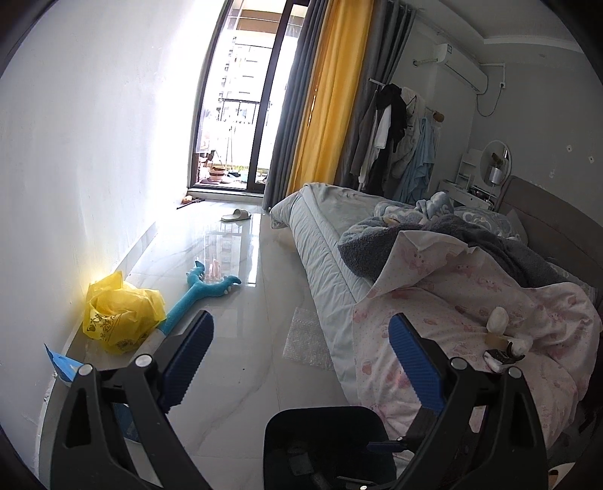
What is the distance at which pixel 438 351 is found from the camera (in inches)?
3.05

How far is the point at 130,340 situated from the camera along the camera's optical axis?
56.9cm

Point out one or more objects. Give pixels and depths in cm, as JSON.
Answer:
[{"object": "yellow bag", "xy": [120, 313], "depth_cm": 56.1}, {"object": "bed", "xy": [472, 302], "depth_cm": 40.7}]

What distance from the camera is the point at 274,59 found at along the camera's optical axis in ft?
5.286

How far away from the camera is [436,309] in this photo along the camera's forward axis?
0.418 metres

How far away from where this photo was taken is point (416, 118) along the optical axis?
169.0cm

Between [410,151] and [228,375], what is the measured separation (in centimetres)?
220.9

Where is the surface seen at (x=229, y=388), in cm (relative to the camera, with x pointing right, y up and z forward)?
(-21.8, -42.9, 60.5)

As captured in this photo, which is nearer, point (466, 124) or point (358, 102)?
point (358, 102)

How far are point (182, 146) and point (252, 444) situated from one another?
79.00 inches

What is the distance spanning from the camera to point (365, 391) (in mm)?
398

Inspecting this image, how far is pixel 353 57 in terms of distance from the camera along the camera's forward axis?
4.758 feet

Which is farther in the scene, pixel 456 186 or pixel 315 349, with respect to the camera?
pixel 456 186

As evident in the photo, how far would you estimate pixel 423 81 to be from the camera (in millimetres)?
1732

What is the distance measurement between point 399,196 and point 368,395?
2.091 metres

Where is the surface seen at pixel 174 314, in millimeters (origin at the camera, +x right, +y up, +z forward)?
(-471, -243, 756)

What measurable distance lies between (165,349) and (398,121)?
2063 millimetres
